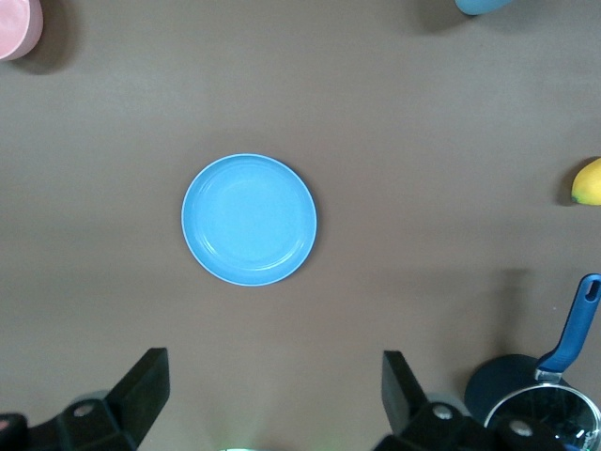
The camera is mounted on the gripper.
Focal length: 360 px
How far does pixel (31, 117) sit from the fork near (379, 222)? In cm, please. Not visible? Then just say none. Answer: none
